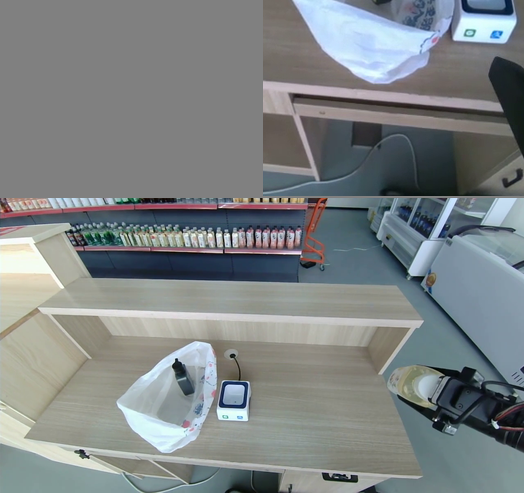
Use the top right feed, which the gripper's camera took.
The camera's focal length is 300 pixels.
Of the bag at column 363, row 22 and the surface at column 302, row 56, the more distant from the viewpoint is the surface at column 302, row 56.
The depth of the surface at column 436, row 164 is 46.5 inches.
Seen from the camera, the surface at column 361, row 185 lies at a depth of 43.3 inches.
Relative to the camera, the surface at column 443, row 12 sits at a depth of 19.1 inches.
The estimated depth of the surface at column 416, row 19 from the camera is 21.9 inches.
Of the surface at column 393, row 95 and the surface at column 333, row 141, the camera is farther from the surface at column 333, row 141.
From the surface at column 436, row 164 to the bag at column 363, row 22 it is 33.8 inches.
